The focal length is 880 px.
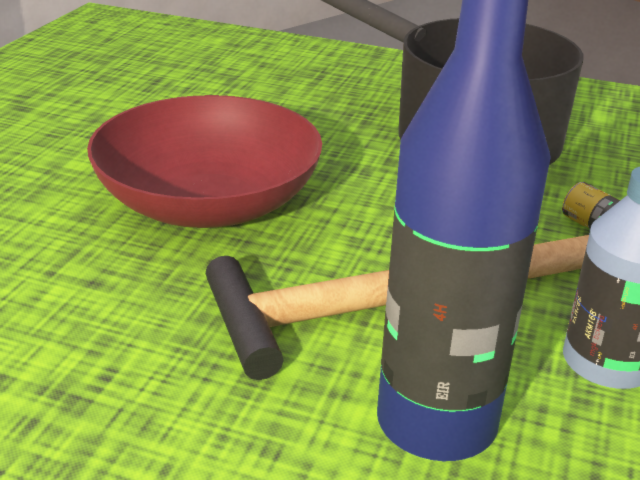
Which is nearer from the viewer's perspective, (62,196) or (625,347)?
(625,347)

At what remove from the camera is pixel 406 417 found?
0.508 metres

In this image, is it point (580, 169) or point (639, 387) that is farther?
point (580, 169)

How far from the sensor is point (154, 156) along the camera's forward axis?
0.793 meters

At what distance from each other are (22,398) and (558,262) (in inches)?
15.56

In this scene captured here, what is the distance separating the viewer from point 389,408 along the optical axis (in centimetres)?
51.8

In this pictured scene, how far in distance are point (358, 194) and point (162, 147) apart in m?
0.185

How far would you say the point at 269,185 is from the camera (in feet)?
2.544

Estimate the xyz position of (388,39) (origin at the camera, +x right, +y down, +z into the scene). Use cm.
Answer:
(28.6, -83.8, 365.6)

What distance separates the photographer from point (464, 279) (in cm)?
44.5

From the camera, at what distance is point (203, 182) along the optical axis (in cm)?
78.2

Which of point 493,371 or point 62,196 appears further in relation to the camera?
point 62,196

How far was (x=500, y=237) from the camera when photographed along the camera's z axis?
0.433 metres

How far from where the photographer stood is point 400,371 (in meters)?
0.496

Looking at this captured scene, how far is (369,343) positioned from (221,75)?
1.635 feet

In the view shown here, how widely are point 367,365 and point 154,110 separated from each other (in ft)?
1.138

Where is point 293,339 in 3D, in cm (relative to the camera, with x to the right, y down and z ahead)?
(-1.8, 6.9, 60.6)
